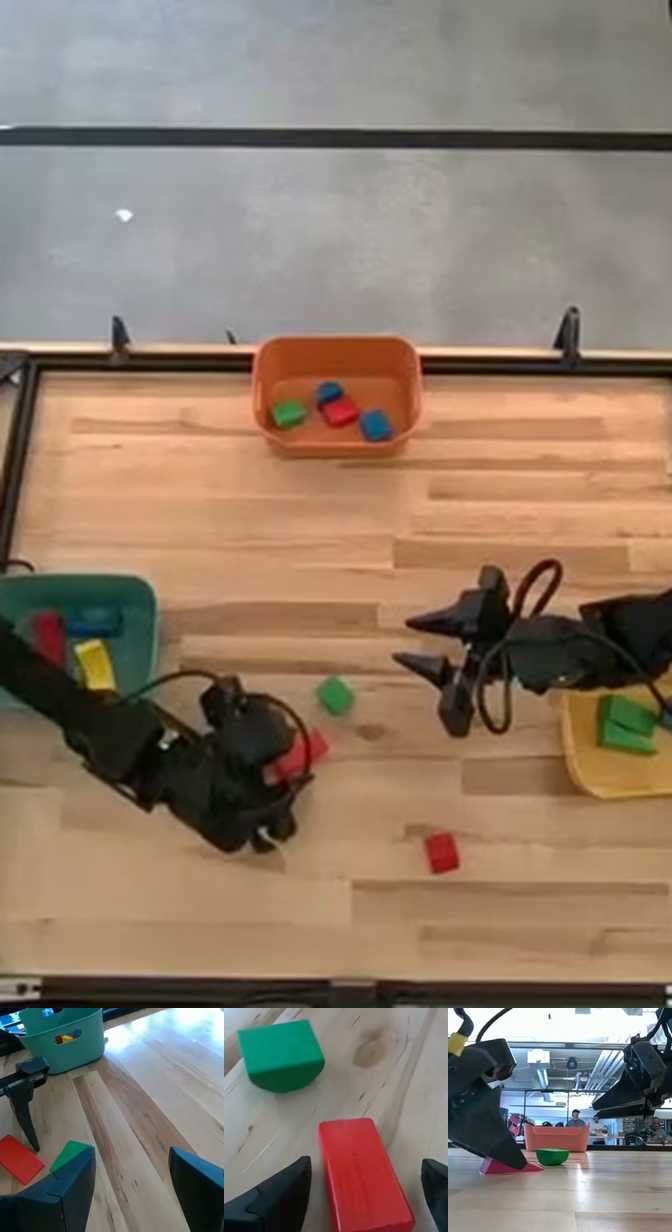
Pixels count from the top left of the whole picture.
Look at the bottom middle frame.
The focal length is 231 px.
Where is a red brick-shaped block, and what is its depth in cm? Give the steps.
Location: (363, 1181)
Endpoints: (328, 1191), (398, 1182)
Span in the image = √((398 − 328)² + (1191 − 1182)²) = 71 px
Real span ≈ 2.6 cm
Distance = focal length × real span ÷ span in the image = 231 × 2.6 ÷ 71 = 8.5 cm
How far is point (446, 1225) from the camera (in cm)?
8.5
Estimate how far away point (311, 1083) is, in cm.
12.0
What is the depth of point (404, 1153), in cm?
11.1
